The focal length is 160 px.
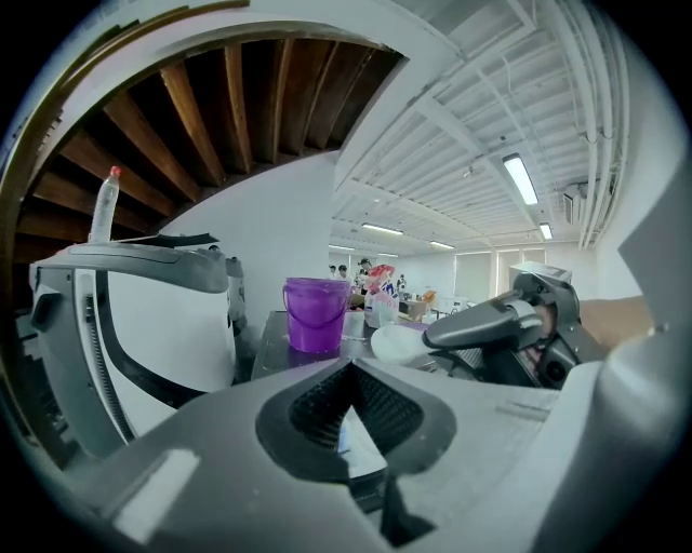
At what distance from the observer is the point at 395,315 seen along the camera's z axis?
0.571 metres

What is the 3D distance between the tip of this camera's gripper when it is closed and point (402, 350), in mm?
49

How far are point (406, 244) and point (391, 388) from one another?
516.3 centimetres

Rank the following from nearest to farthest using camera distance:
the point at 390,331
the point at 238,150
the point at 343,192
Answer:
1. the point at 390,331
2. the point at 238,150
3. the point at 343,192

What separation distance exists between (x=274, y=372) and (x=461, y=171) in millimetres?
2732

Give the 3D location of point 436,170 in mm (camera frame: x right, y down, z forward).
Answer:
(1221, -1492, 1830)

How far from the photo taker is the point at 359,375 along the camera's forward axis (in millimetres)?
95

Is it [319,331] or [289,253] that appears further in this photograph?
[289,253]

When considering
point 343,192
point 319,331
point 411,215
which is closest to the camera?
point 319,331

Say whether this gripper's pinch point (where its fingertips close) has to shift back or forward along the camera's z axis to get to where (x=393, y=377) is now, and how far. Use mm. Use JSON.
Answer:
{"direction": "back", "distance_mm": 33}

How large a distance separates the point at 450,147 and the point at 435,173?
21.68 inches

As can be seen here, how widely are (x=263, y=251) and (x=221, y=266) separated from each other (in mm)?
1060

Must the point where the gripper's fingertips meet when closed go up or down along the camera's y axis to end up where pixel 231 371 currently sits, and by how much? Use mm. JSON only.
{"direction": "down", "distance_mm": 240}

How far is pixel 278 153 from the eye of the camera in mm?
1309

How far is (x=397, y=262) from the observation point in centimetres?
527.4

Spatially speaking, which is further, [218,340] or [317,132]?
[317,132]

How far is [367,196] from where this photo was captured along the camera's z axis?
252.5cm

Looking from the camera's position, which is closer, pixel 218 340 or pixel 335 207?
pixel 218 340

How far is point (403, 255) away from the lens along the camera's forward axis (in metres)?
5.038

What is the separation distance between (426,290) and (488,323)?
217.03 inches

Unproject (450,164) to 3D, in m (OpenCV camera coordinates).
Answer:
(1.334, -1.478, 1.647)

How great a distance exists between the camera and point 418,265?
5.184 meters

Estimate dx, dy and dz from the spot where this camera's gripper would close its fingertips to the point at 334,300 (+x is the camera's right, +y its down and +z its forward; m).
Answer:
(-0.035, -0.005, 0.238)

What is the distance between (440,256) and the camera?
494.4 cm

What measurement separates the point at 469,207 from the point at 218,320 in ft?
12.545

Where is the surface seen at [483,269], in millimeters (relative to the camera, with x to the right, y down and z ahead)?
(4186, -279, 4139)

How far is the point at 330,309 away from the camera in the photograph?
1.139 feet
